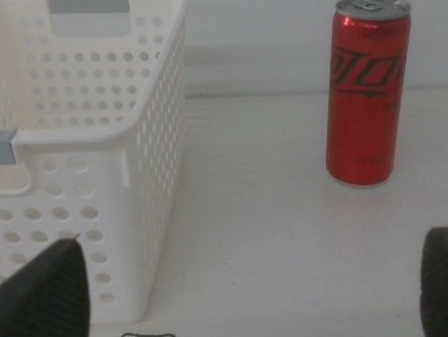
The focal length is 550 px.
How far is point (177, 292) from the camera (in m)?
0.369
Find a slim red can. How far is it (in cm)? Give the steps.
Position in the image: (368, 90)
Endpoints: (329, 85), (401, 94)
Apparent size = √((401 − 329)² + (94 − 85)²) = 73 px
Physical size ≈ 5.4 cm
Depth = focal length × physical size ÷ apparent size = 550 × 5.4 ÷ 73 = 40.7 cm
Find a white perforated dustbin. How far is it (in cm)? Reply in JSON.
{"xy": [141, 156], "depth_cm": 30.8}
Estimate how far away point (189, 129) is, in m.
0.575
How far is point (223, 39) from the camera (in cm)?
61.2
